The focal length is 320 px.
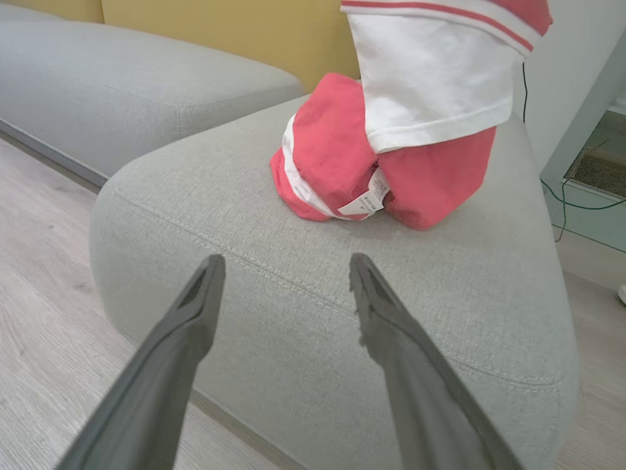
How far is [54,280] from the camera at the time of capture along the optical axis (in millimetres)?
625

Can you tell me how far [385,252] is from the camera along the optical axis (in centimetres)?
31.3

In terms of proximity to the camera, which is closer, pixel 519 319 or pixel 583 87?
pixel 519 319

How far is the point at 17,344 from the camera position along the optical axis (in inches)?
20.06

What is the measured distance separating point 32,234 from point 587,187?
171.1 cm

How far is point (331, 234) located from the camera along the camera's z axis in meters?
0.32

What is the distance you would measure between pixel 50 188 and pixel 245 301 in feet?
3.01

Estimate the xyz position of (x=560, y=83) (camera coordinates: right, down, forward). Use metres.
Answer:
(0.839, -0.512, 1.069)

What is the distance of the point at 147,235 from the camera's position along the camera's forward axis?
0.33 metres

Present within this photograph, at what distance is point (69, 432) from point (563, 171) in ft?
5.01

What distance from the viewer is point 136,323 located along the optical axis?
0.40 m

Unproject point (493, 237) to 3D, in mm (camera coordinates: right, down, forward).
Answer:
(198, 3, 358)

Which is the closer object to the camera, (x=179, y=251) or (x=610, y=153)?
(x=179, y=251)

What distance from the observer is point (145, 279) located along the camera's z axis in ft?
1.13

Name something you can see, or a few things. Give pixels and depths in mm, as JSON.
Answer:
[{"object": "clothing", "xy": [330, 151], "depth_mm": 304}]

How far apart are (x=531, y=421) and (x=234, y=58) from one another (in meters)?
1.07

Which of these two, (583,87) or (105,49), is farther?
(583,87)

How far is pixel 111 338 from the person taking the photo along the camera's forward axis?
554 millimetres
